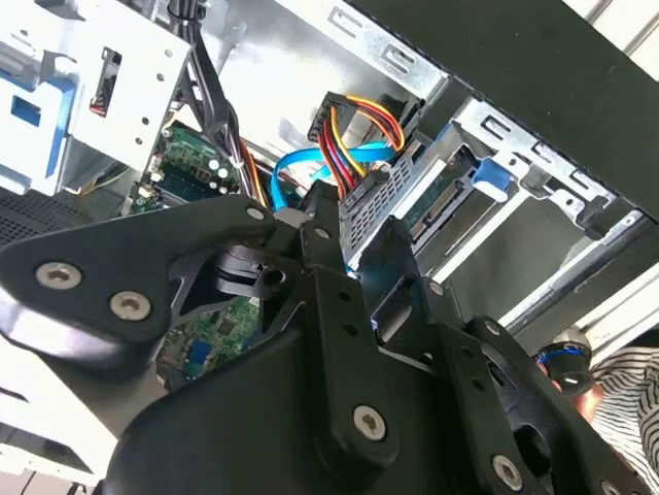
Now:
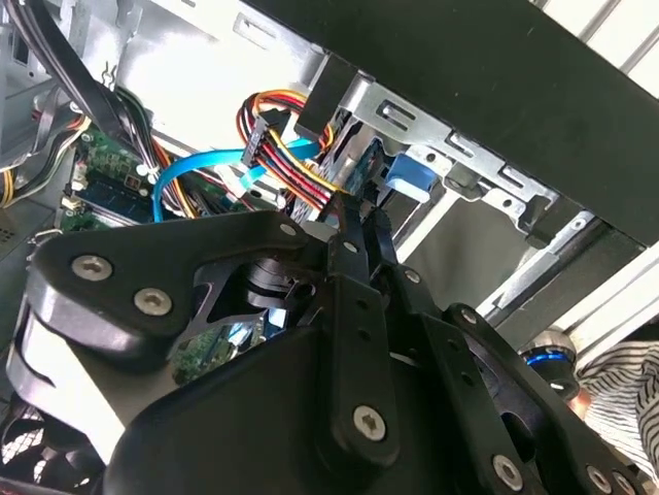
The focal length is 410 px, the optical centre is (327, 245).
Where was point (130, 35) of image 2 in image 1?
[232, 46]
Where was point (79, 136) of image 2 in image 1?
[161, 132]
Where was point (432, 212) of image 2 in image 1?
[503, 209]
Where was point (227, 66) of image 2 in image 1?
[298, 75]
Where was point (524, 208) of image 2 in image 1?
[583, 207]
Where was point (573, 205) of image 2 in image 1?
[626, 205]
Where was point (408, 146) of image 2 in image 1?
[496, 152]
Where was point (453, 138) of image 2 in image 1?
[538, 147]
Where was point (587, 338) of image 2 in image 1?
[602, 337]
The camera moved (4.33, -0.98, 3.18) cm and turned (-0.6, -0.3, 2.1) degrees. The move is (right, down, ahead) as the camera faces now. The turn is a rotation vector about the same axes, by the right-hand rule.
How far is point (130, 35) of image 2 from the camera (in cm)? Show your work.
Match in image 1: (232, 46)
Lens distortion: small
With the camera's turn undone = (232, 46) rotated by (0.6, 0.3, -2.1) degrees = (226, 45)
Shift in x = 226 - 130 = 96 px
Pixels from centre = 226 - 327 = -101 px
Depth = (focal length * move right - pixels from centre * move ahead) / shift = (410 * 4.33 - (-101) * 3.18) / 96 = (1775.3 - (-321.18)) / 96 = 2096.48 / 96 = 21.8 cm
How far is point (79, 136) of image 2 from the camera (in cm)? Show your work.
Match in image 1: (161, 132)
Lens distortion: small
With the camera's turn undone = (161, 132) rotated by (0.6, 0.3, -2.1) degrees = (159, 134)
Shift in x = 159 - 79 = 80 px
Pixels from centre = 159 - 327 = -168 px
Depth = (focal length * move right - pixels from centre * move ahead) / shift = (410 * 4.33 - (-168) * 3.18) / 80 = (1775.3 - (-534.24)) / 80 = 2309.54 / 80 = 28.9 cm
